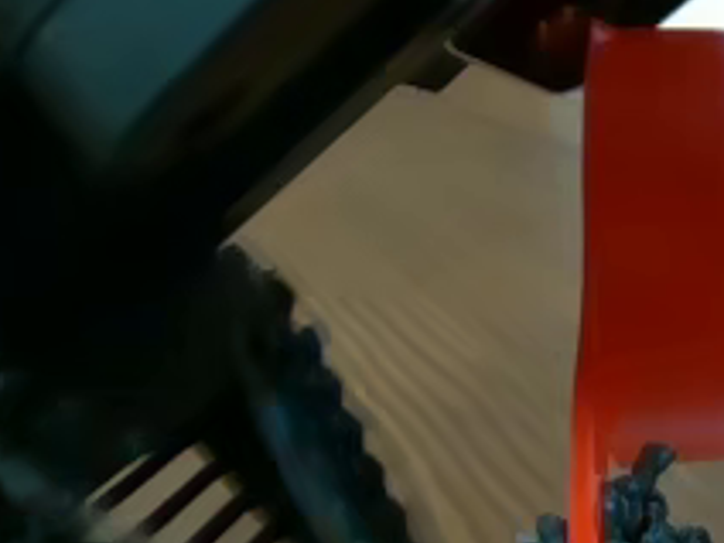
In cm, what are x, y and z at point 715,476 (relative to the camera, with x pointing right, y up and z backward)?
(13.7, -8.0, -41.3)

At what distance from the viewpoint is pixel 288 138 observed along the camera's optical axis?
12.3 centimetres

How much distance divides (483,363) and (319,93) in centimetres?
41.8

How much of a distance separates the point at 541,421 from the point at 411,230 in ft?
0.722

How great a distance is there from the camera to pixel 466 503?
0.442 metres

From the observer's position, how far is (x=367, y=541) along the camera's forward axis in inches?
5.50

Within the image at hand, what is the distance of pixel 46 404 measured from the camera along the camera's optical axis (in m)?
0.129

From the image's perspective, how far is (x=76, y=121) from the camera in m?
0.079

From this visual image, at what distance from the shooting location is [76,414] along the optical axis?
0.430 ft

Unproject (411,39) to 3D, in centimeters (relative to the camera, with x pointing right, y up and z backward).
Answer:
(0.6, 2.4, -11.8)

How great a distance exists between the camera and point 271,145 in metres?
0.123

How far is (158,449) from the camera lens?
135 millimetres

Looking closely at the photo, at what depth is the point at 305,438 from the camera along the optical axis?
0.145 meters

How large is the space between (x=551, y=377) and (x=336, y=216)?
252 mm

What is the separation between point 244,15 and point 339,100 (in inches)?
1.96

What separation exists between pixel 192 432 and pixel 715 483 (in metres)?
0.319

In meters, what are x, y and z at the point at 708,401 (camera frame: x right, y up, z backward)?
(0.033, -0.013, -0.103)
